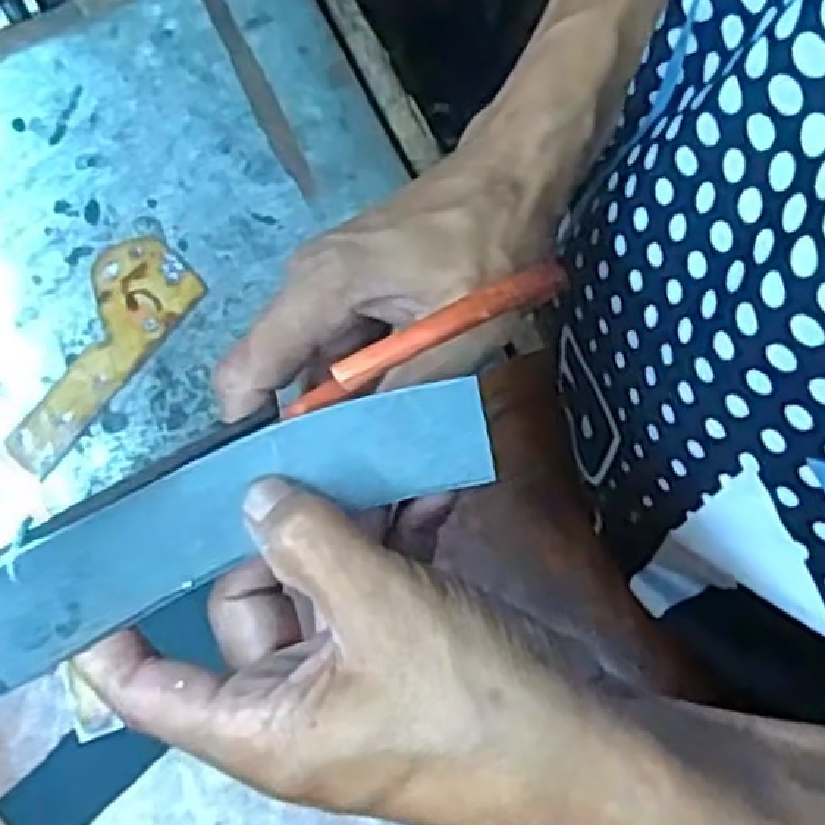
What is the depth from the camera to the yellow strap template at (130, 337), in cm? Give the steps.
Opposite edges: (173, 250), (4, 446)
True size parallel to the image plane ≈ 12.3 cm
Size in the image = √((173 - 4)² + (446 - 250)²) = 259 px
Focal length ≈ 1070 px
Distance from the camera = focal length × true size / size in the image = 1070 × 12.3 / 259 = 50.8 cm
